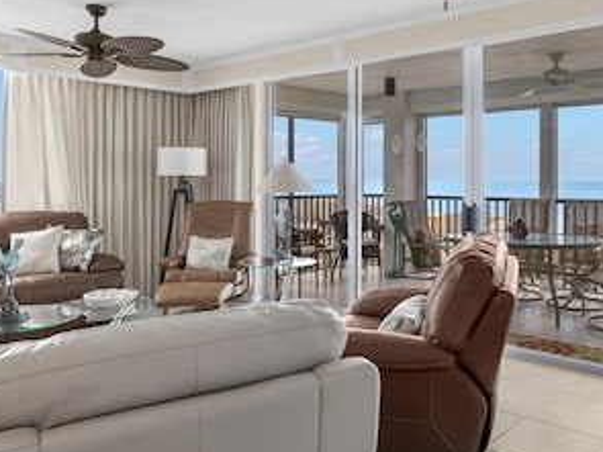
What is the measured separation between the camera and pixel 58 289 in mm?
4898

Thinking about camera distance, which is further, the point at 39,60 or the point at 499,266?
the point at 39,60

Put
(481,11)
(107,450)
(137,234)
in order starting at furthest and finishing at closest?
(137,234) > (481,11) > (107,450)

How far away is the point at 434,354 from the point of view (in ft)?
7.05

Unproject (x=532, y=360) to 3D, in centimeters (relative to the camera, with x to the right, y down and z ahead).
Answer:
(160, 92, 395)

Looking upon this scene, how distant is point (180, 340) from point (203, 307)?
3493mm

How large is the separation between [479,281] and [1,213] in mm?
4573

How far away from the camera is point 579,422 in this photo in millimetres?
2928

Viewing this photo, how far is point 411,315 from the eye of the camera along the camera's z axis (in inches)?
98.5

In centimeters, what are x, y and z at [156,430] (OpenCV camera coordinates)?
(-27, 39, 122)

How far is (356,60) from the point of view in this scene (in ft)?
16.2

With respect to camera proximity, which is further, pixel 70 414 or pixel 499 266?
pixel 499 266

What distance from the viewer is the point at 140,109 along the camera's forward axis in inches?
255

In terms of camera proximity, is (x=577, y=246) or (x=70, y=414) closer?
(x=70, y=414)

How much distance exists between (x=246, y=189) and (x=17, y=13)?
2.58 meters

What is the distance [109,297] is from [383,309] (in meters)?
1.69

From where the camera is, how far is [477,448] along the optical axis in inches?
91.9

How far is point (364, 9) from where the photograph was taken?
4.33 metres

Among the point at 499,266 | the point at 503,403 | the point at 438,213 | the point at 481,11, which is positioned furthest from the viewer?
the point at 438,213

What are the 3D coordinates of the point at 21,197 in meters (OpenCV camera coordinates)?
(-2.45, -0.27, 5.67)

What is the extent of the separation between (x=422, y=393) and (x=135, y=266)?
488 cm

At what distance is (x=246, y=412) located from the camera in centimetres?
131

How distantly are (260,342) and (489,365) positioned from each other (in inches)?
47.5
